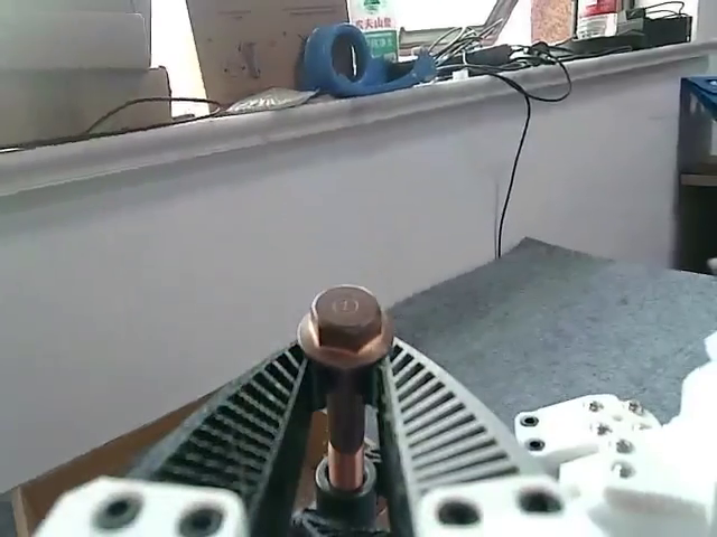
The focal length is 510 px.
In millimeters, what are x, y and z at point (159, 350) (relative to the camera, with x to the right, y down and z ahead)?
(-184, 86, 491)

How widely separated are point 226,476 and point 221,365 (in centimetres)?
47.1

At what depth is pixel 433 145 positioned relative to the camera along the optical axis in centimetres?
63.7

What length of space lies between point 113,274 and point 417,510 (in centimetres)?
43.3

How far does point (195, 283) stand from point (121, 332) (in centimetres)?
7.9

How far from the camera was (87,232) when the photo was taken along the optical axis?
42.2 centimetres

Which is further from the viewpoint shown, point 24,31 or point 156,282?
point 156,282

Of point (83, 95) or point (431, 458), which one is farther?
point (83, 95)

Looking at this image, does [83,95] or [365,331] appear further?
[83,95]

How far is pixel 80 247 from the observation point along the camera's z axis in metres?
0.423

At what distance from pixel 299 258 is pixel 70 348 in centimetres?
23.4

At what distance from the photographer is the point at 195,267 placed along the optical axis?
1.619 feet

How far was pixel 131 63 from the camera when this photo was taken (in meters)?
0.397

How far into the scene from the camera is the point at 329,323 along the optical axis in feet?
0.368

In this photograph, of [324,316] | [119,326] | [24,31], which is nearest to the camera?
[324,316]

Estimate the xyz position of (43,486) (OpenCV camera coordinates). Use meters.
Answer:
(-0.204, 0.149, 0.336)

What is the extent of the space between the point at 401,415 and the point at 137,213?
407 millimetres

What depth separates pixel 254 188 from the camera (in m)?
0.506

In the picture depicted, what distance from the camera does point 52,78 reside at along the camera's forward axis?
370 millimetres

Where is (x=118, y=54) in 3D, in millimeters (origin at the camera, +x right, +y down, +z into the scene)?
(-177, -157, 387)

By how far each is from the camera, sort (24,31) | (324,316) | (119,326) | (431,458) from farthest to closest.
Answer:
(119,326) → (24,31) → (324,316) → (431,458)

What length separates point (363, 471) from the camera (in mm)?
135

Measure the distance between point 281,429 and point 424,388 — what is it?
2.9cm
